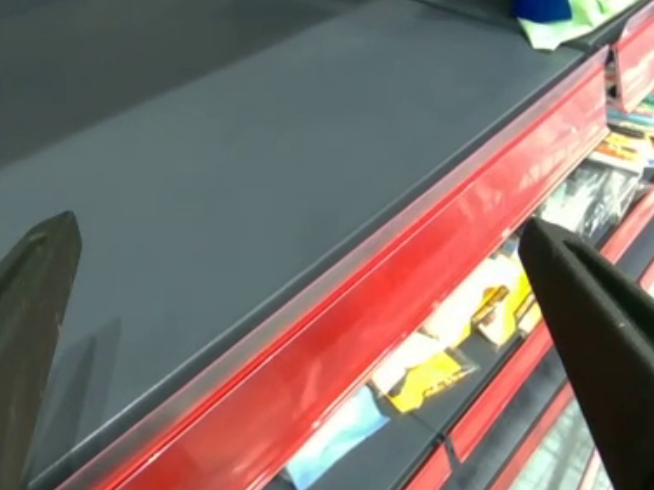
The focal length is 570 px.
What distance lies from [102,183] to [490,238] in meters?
0.182

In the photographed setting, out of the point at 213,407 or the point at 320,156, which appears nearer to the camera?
the point at 213,407

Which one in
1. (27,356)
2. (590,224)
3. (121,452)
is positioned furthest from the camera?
(590,224)

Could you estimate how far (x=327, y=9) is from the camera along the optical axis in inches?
14.99

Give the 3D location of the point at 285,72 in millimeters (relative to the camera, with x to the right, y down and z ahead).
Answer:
(-24, -97, 317)

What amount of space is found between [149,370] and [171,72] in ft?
0.646

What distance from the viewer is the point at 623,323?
0.323 feet

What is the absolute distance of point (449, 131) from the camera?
0.935 feet

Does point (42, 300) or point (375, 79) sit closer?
point (42, 300)

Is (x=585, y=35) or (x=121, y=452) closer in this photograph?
(x=121, y=452)

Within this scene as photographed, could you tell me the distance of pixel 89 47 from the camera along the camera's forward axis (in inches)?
12.78

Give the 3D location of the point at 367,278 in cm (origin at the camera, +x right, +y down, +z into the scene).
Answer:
(1.4, 1.2, 21.2)

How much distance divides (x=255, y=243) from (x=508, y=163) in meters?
0.134

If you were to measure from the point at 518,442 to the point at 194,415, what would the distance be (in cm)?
98.6

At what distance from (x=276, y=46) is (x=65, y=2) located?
0.159 m

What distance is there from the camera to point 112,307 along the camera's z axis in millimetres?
187

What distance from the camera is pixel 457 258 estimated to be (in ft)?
0.850

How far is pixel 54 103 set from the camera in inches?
10.93

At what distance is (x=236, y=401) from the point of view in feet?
0.564

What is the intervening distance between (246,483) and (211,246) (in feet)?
0.286

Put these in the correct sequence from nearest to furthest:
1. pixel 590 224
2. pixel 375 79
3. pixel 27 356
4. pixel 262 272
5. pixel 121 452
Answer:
pixel 27 356 < pixel 121 452 < pixel 262 272 < pixel 375 79 < pixel 590 224

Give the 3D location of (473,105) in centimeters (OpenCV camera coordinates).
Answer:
(7.5, -7.2, 30.4)

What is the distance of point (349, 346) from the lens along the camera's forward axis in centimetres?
21.2
